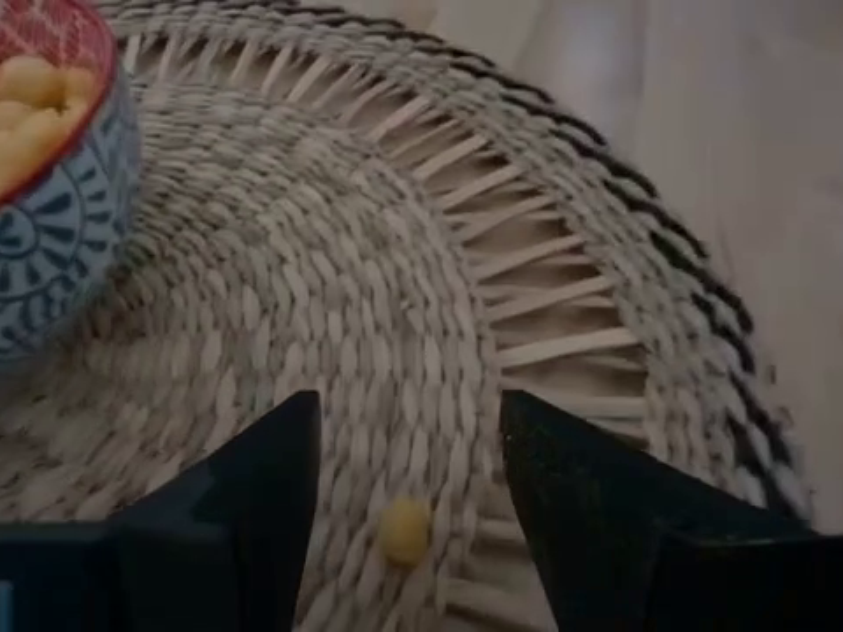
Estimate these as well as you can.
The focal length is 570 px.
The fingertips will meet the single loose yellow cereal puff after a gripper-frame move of 0.1 centimeters to the left, 2.7 centimeters down and 0.1 centimeters forward.
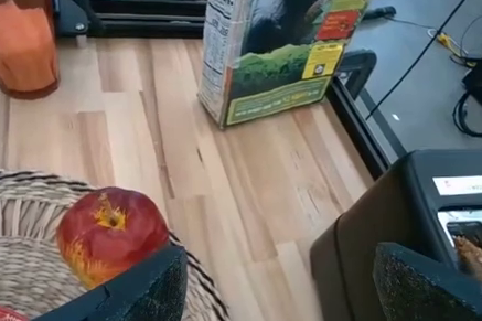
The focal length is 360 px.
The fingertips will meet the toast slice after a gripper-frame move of 11.3 centimeters to the right, 4.7 centimeters down and 7.1 centimeters forward.
